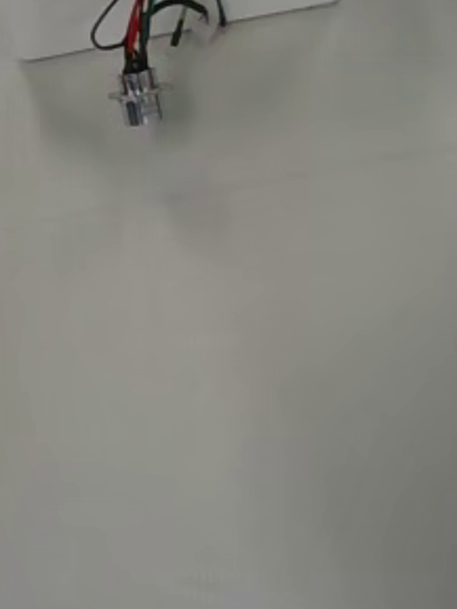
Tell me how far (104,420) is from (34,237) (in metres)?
0.129

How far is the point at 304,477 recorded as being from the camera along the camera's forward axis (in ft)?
1.395

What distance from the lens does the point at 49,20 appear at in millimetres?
522

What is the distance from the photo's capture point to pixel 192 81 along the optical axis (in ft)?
1.829

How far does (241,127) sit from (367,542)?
0.260 metres

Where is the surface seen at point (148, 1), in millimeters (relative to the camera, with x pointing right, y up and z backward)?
(-47, 184, -479)

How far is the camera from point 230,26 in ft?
1.902

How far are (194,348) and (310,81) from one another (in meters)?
0.207

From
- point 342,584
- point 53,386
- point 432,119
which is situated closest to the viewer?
point 342,584

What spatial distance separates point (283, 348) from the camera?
1.505 ft

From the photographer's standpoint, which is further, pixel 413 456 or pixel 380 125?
pixel 380 125

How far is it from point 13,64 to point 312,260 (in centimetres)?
27.2

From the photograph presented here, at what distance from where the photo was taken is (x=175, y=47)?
0.575 m

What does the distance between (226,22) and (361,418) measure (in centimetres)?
28.4

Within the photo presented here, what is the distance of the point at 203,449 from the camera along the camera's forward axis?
435mm

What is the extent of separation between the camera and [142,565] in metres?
0.411

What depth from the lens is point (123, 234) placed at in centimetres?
50.1

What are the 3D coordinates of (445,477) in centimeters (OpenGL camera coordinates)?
(10.1, -7.9, -42.1)

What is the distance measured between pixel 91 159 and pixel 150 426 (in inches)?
7.35

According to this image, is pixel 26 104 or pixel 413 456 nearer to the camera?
pixel 413 456

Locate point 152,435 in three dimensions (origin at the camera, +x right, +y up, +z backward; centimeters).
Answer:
(-4.0, -6.6, -44.1)

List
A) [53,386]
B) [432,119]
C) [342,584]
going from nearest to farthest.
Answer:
[342,584], [53,386], [432,119]

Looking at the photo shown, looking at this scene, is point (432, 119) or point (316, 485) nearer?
point (316, 485)
